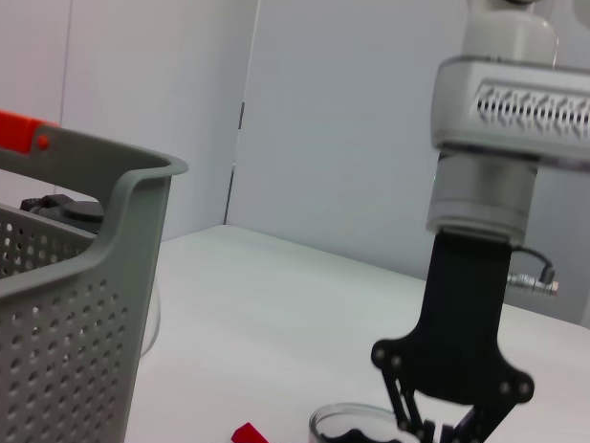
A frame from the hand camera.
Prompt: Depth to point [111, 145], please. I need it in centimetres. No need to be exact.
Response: Roughly 36 cm from the viewpoint.

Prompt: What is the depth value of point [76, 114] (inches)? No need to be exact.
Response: I'd say 24 in.

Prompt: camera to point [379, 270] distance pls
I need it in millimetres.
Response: Maybe 897 mm.

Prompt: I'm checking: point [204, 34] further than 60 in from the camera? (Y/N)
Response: N.

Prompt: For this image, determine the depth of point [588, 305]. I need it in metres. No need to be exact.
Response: Close to 0.88 m.

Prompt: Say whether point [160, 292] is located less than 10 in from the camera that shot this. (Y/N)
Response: N.

